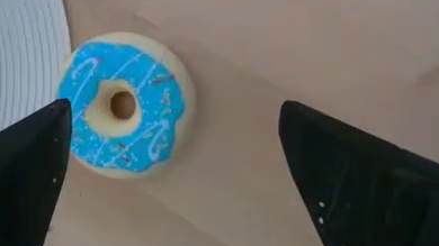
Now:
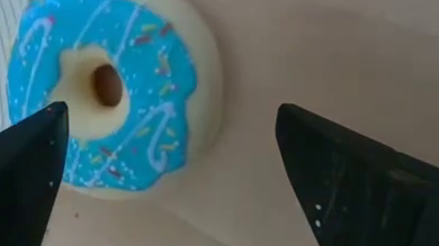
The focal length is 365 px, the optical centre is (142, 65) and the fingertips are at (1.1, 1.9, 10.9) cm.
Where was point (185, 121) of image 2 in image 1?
[173, 133]
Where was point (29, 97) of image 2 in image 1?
[74, 106]
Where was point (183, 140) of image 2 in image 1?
[171, 143]
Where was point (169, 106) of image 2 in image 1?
[166, 122]
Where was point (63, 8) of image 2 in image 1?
[108, 54]
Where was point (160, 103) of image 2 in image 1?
[160, 120]
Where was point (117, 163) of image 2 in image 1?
[128, 153]
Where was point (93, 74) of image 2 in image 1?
[113, 96]
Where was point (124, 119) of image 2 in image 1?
[136, 127]
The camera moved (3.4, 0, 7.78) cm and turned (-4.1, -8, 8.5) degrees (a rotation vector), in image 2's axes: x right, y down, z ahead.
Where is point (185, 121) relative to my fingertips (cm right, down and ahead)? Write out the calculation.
Match in image 1: (173, 133)
Lens distortion: small
With the camera's turn undone = (173, 133) rotated by (4.1, 8, -8.5) degrees = (233, 98)
Parallax in x = 233 - 185 = 48 px
Pixels from centre = 233 - 142 = 91 px
Depth = (focal length * move right - pixels from centre * move ahead) / parallax = (365 * 3.4 - 91 * 7.78) / 48 = (1241 - 707.98) / 48 = 533.02 / 48 = 11.1 cm
Right of the camera = (x - centre x) * depth / focal length = (185 - 142) * 11.1 / 365 = 1.3 cm
Down from the camera = (y - centre y) * depth / focal length = (121 - 65) * 11.1 / 365 = 1.7 cm
Offset = (right, down, depth) - fingertips = (1.3, 1.7, 11.1) - (1.1, 1.9, 10.9) = (0.2, -0.2, 0.2) cm
If I closed now, would that point be between the fingertips? yes
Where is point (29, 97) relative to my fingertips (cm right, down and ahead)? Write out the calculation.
Match in image 1: (74, 106)
Lens distortion: small
With the camera's turn undone = (74, 106) rotated by (4.1, 8, -8.5) degrees = (131, 85)
Parallax in x = 131 - 29 = 102 px
Pixels from centre = 131 - 142 = -11 px
Depth = (focal length * move right - pixels from centre * move ahead) / parallax = (365 * 3.4 - (-11) * 7.78) / 102 = (1241 - (-85.58)) / 102 = 1326.58 / 102 = 13.0 cm
Right of the camera = (x - centre x) * depth / focal length = (29 - 142) * 13.0 / 365 = -4.0 cm
Down from the camera = (y - centre y) * depth / focal length = (97 - 65) * 13.0 / 365 = 1.1 cm
Offset = (right, down, depth) - fingertips = (-4.0, 1.1, 13.0) - (1.1, 1.9, 10.9) = (-5.1, -0.8, 2.1) cm
If I closed now, would that point be between the fingertips? no
